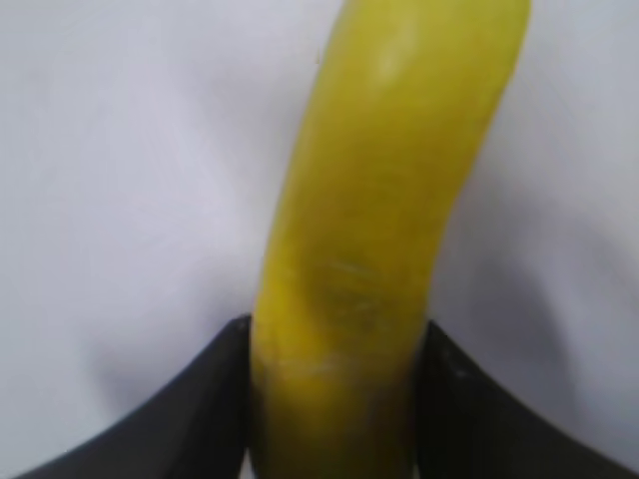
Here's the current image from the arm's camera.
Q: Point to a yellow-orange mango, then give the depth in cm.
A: No yellow-orange mango in view
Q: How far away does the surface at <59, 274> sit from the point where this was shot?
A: 11.1 cm
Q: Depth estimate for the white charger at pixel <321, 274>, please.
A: Not in view
